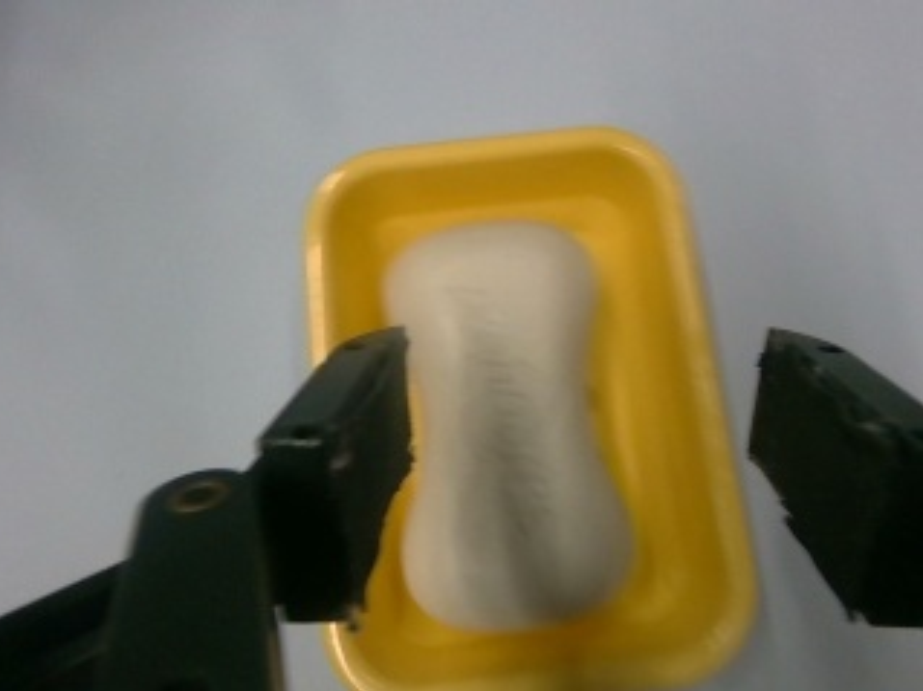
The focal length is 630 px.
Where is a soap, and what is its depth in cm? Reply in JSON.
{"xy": [519, 530], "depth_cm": 12.9}
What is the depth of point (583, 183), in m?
0.167
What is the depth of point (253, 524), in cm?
6.4
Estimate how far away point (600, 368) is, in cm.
17.0
